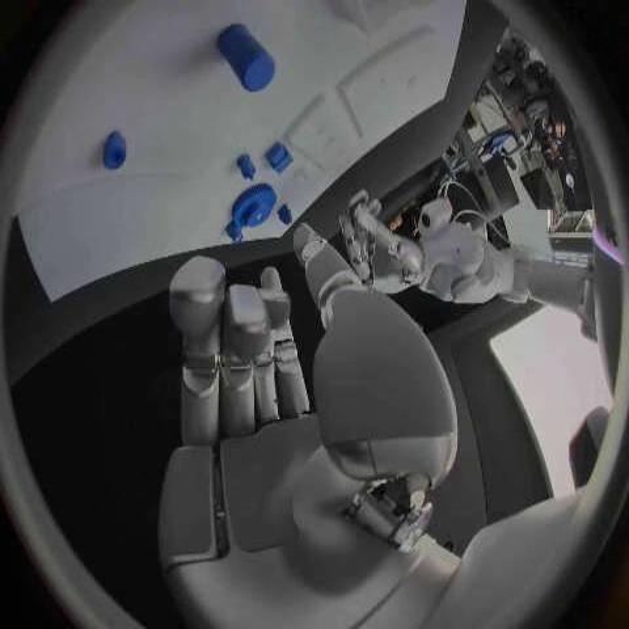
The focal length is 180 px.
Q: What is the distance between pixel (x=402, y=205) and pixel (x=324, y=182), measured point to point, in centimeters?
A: About 153.6cm.
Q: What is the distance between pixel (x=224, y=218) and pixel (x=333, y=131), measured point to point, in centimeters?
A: About 15.5cm.
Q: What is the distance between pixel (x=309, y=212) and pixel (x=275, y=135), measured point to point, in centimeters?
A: About 25.6cm.
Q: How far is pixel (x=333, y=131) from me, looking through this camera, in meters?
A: About 0.157m.
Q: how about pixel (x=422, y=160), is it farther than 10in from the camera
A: Yes.
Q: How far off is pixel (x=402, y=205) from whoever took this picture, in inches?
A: About 54.6in.
